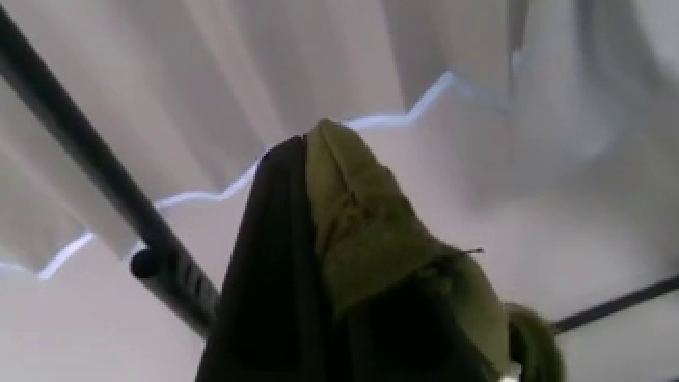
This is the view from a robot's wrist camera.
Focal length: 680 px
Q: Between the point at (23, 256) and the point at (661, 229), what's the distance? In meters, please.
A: About 1.191m
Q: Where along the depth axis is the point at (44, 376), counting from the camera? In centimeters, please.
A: About 124.4cm
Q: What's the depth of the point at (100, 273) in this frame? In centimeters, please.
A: About 134.3cm
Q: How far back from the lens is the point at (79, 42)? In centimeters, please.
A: About 100.7cm
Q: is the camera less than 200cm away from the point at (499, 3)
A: Yep
